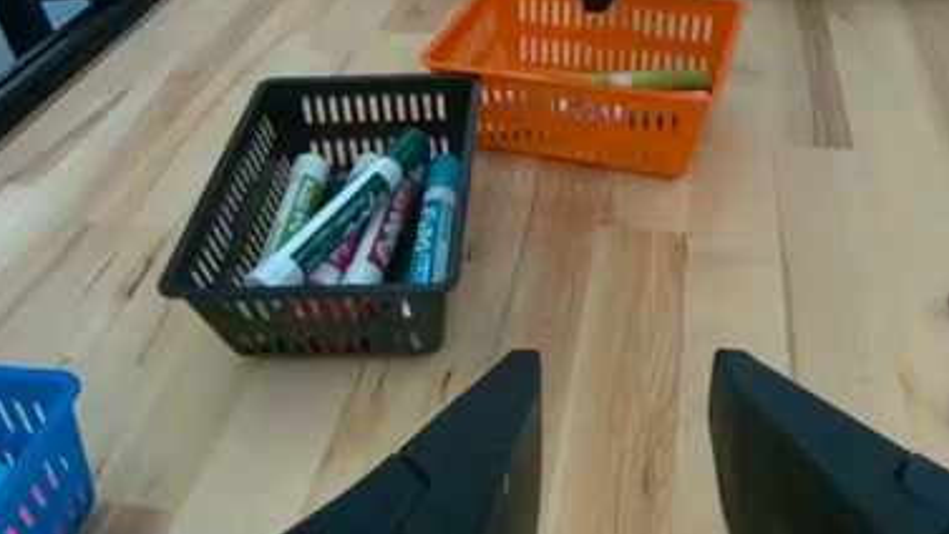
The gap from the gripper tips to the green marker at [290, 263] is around 25.7 centimeters.
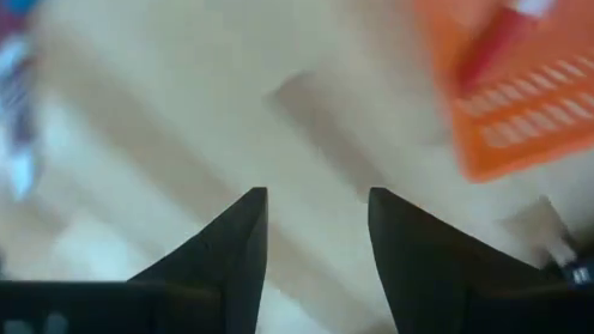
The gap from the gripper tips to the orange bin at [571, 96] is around 13.5 centimeters.
